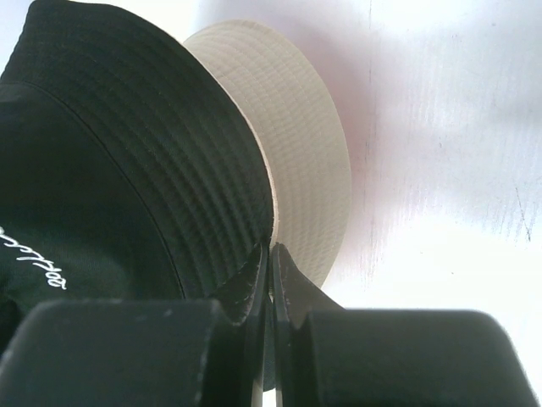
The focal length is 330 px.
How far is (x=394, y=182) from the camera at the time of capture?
21.5 cm

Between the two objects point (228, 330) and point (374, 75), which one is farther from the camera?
point (374, 75)

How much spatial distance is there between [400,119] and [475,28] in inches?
2.24

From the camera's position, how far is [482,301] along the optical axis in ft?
0.649

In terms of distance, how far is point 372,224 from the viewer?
0.777 ft

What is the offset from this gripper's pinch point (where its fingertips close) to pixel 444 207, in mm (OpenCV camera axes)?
(105, -18, 47)

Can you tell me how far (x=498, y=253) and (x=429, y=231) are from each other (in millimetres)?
38

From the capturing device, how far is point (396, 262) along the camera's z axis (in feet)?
0.762

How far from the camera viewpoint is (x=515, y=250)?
6.98 inches

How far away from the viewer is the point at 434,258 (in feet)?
0.692

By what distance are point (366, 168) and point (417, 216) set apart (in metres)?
0.046

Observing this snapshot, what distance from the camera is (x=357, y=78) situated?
210 mm

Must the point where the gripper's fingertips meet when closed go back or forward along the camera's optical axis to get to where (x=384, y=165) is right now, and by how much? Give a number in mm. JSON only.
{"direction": "forward", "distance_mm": 67}

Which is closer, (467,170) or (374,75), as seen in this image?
(467,170)

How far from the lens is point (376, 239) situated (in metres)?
0.238

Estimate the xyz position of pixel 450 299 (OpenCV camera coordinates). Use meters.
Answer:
(0.116, 0.059, 0.212)

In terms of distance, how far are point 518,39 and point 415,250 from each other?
12.7 cm

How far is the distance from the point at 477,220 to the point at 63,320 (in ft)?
0.676

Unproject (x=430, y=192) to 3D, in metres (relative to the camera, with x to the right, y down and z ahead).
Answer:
(0.097, -0.010, 0.200)

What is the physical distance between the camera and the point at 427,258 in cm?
21.5

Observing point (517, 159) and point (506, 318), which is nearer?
point (517, 159)

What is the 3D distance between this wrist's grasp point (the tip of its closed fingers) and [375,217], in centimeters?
11.2

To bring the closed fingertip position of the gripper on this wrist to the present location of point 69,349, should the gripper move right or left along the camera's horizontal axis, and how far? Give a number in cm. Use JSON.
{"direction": "left", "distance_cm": 1.8}

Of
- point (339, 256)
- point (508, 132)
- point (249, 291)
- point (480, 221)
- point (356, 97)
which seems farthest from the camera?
point (339, 256)

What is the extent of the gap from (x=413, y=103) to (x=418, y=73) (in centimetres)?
1.7

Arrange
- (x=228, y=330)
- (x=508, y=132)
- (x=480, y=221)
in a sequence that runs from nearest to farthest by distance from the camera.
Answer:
(x=228, y=330) → (x=508, y=132) → (x=480, y=221)

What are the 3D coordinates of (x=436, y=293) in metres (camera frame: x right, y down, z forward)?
(0.109, 0.057, 0.218)
